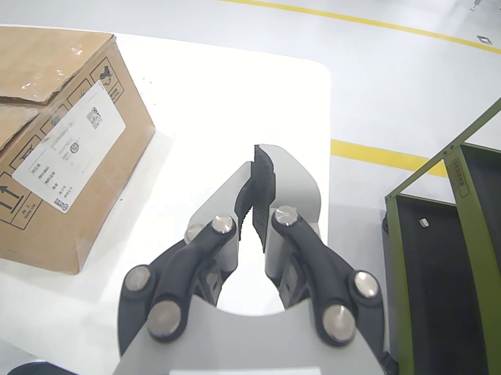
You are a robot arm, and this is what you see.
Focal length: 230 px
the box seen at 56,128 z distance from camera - 22.3 cm.
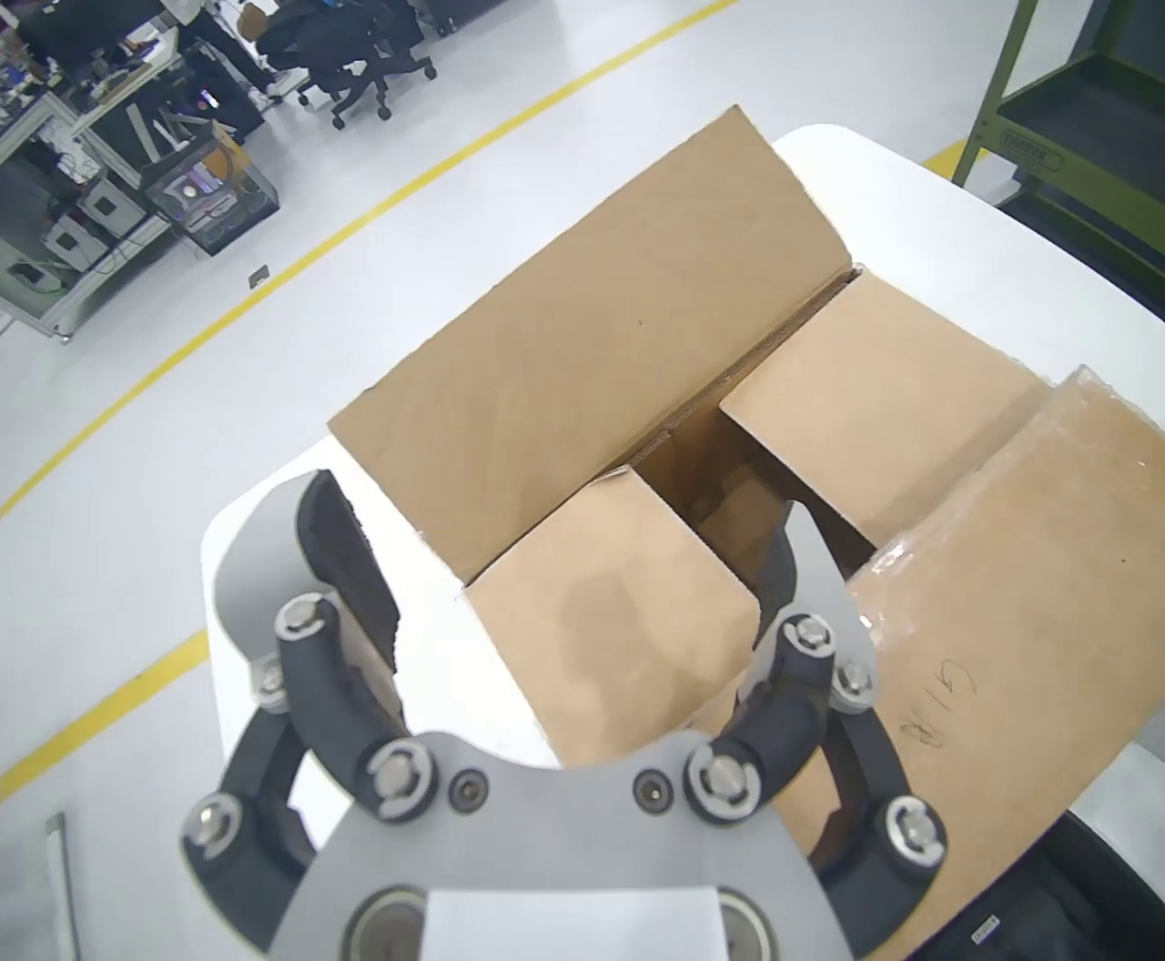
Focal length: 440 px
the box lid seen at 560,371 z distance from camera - 25.4 cm.
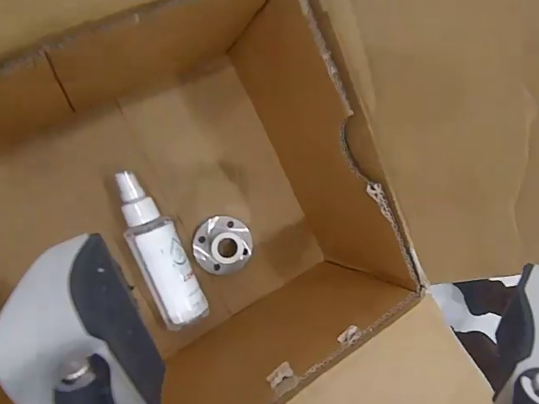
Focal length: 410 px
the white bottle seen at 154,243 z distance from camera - 28.9 cm.
